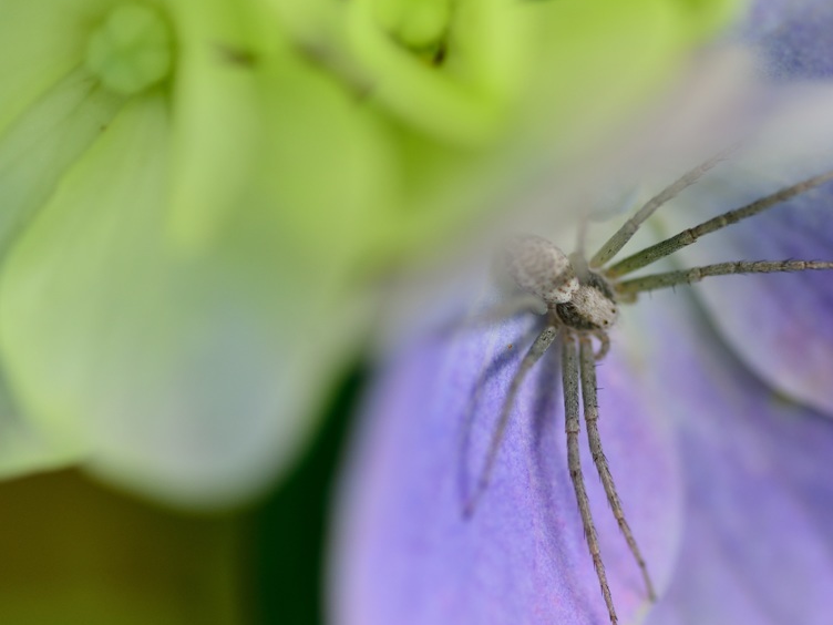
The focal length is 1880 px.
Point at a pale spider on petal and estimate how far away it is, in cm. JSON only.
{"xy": [597, 311], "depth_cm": 8.1}
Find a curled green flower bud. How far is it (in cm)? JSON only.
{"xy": [131, 49], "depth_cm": 6.9}
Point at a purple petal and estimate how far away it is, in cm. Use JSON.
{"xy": [491, 571], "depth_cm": 7.6}
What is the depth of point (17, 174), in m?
0.069
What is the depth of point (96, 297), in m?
0.069
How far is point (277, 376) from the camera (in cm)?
6.8
